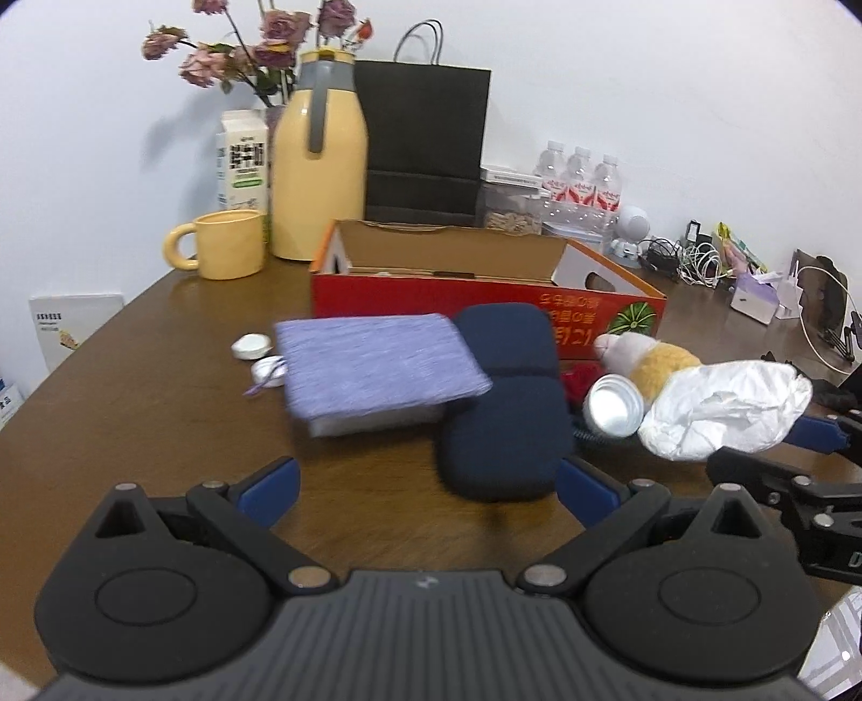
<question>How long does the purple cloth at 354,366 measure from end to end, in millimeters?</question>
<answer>98 millimeters.</answer>
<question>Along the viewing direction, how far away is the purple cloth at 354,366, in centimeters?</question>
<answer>19.8 centimeters.</answer>
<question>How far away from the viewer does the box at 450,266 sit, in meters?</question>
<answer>0.527 meters.</answer>
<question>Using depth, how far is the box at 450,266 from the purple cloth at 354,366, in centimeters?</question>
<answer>36.0 centimeters.</answer>
